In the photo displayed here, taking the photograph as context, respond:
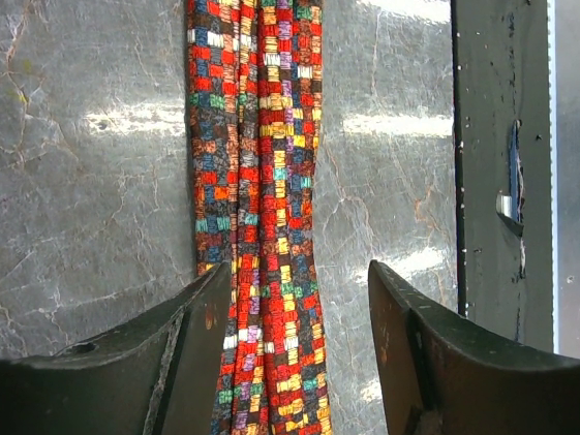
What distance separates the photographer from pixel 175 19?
0.607 feet

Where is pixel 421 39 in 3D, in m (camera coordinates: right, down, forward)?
(0.086, -0.117, 0.263)

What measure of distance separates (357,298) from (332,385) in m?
0.053

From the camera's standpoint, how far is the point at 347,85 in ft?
0.768

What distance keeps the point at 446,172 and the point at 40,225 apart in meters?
0.240

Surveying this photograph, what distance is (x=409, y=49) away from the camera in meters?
0.258

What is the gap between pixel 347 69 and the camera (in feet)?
0.767

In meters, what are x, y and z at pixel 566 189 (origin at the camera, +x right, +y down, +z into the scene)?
(0.248, -0.025, 0.353)

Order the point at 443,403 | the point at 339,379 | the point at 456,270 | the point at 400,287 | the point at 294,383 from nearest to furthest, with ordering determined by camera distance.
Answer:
the point at 443,403 < the point at 400,287 < the point at 294,383 < the point at 339,379 < the point at 456,270

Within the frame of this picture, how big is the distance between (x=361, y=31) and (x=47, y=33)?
0.530ft

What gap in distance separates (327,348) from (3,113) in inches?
7.46

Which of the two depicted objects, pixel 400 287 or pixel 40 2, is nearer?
pixel 400 287

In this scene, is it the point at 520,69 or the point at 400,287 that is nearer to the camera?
the point at 400,287

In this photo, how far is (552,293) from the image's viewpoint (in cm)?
34.6

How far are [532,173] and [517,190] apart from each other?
27 millimetres

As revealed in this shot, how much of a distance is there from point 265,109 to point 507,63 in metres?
0.220

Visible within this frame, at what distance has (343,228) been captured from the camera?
0.771 feet

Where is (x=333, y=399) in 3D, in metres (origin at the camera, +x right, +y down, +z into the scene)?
(0.026, 0.107, 0.235)

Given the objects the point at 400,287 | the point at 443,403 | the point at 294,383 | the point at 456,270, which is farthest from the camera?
the point at 456,270

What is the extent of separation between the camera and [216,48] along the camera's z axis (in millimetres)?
189

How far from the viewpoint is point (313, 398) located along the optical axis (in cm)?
21.6

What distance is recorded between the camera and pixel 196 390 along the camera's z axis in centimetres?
10.1

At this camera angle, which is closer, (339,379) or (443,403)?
(443,403)
